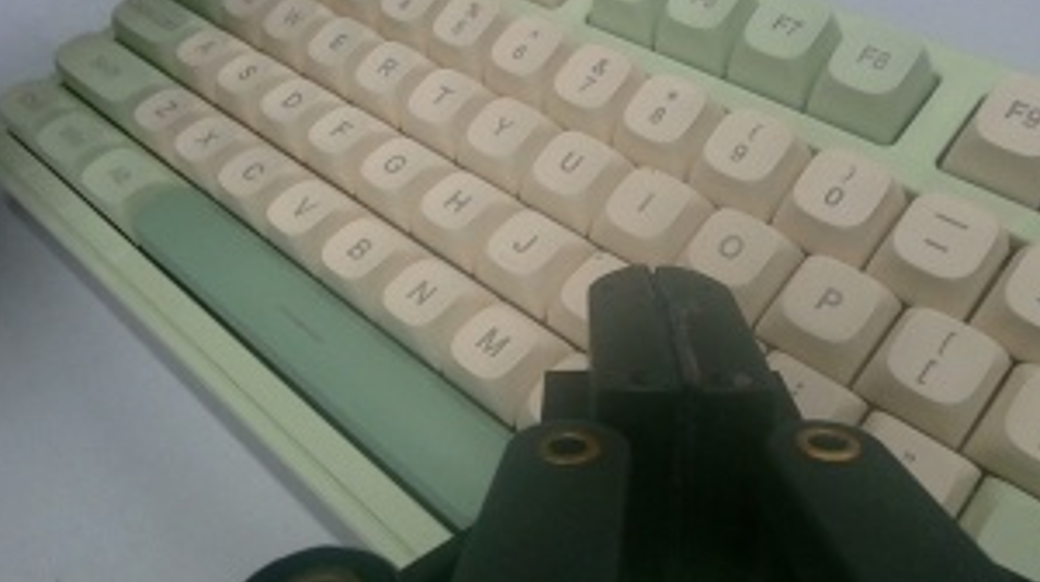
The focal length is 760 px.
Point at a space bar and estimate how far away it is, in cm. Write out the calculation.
Pixel: (407, 417)
Endpoints: (289, 384), (351, 309)
Apparent span = sqrt((351 - 289)^2 + (384 - 309)^2) = 97 px
Physical span: about 1.8 cm
Depth = focal length * physical span / apparent span = 760 * 1.8 / 97 = 14.1 cm
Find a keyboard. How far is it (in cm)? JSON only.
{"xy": [414, 119], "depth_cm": 16.4}
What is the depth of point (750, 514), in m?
0.079
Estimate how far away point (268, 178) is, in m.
0.162
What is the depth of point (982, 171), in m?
0.130
